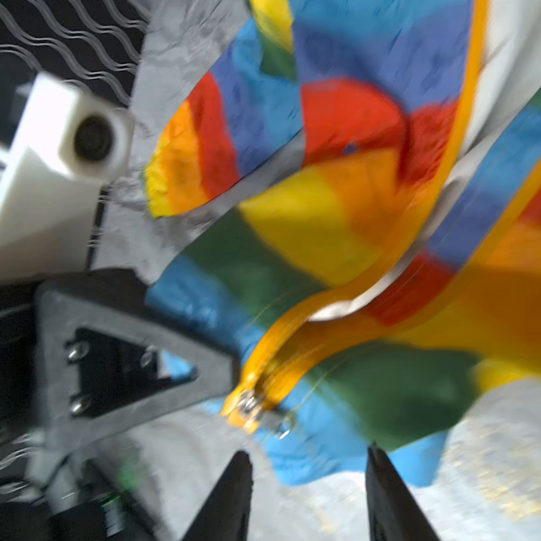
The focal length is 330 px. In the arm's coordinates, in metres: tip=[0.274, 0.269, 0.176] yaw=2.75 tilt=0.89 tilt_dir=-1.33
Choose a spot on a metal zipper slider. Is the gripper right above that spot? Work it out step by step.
Metal zipper slider: pixel (260, 414)
Spot straight below the gripper: (359, 442)
Gap right in the picture ≈ -0.039 m
Gap up in the picture ≈ 0.009 m
Picture right, in the arm's axes = (cos(yaw), sin(yaw)) = (cos(2.75), sin(2.75)) = (-0.924, 0.382)
Picture up, in the arm's axes = (-sin(yaw), cos(yaw)) = (-0.382, -0.924)
Move = gap right × picture right + gap up × picture up = -0.039 × (-0.924, 0.382) + 0.009 × (-0.382, -0.924) = (0.033, -0.023) m
Goal = tip + move = (0.274, 0.269) + (0.033, -0.023) = (0.307, 0.246) m
Length of the move = √(0.033² + (-0.023)²) = 0.040 m
Lined up (within 0.02 m)? 0.040 ≥ 0.02, so no
